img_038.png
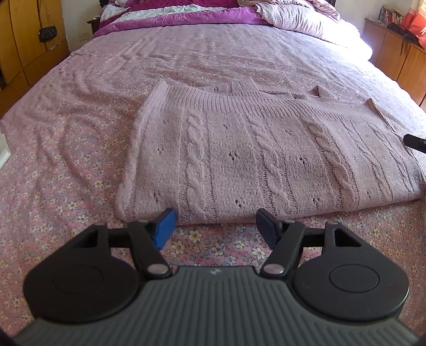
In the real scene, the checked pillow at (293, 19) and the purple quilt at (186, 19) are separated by 23.5in, point to point.
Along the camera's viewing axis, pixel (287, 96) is 12.2in out.
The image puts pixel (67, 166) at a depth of 7.9in.
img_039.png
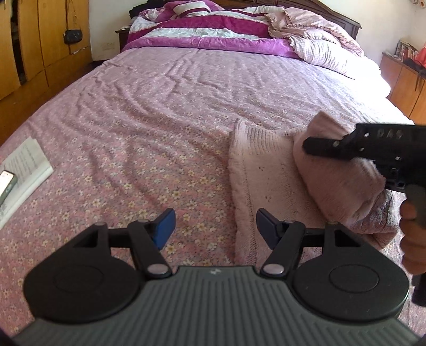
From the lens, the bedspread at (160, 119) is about 13.3in away.
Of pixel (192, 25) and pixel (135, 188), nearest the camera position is pixel (135, 188).
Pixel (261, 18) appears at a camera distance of 49.3in.
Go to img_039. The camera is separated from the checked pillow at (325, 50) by 35.7in.
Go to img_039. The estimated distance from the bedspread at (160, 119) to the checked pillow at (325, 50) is 44.0in.
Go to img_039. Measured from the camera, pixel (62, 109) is 14.8in away.
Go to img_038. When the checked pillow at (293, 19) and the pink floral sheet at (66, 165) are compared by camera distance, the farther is the checked pillow.
